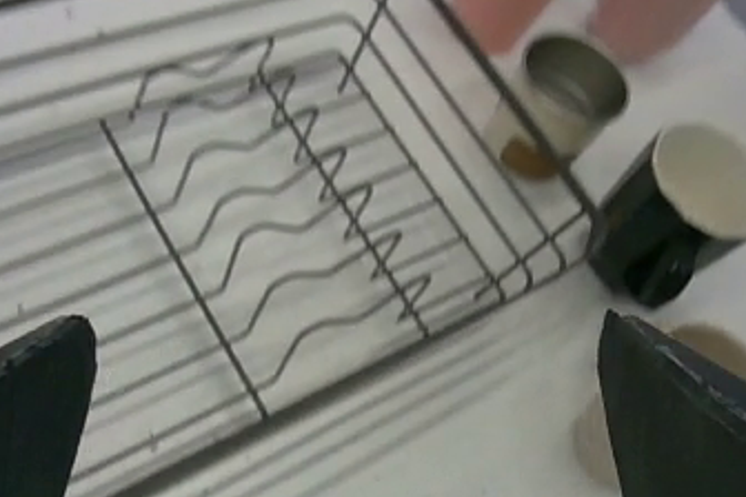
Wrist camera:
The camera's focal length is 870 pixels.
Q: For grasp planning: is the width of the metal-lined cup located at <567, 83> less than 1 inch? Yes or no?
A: no
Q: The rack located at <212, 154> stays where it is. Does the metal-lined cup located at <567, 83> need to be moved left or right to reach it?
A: left
